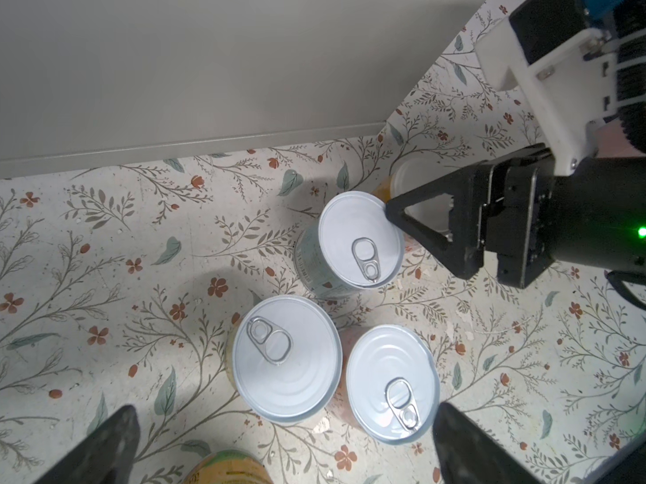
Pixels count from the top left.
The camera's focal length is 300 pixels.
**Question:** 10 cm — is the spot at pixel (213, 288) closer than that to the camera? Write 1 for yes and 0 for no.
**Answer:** 0

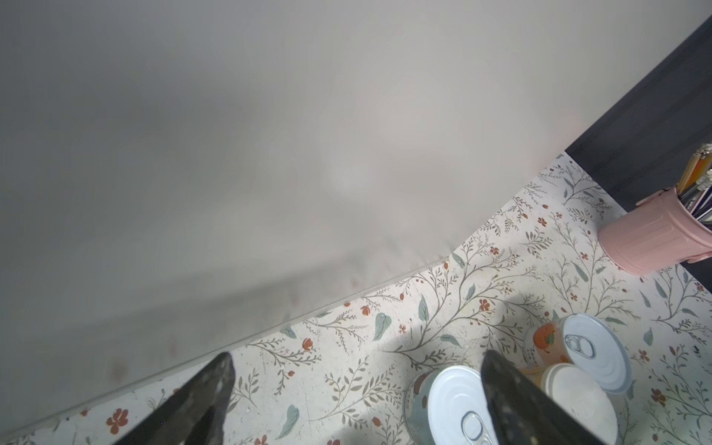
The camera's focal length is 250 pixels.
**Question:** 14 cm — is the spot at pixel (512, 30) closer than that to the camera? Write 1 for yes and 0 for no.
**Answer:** 1

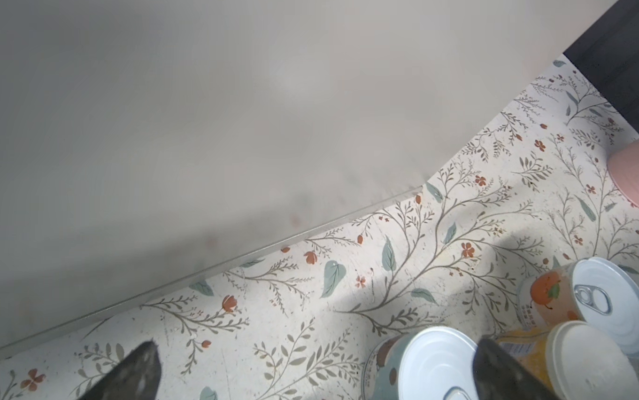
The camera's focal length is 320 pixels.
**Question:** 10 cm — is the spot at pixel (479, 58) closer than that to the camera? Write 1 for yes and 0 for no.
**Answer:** 0

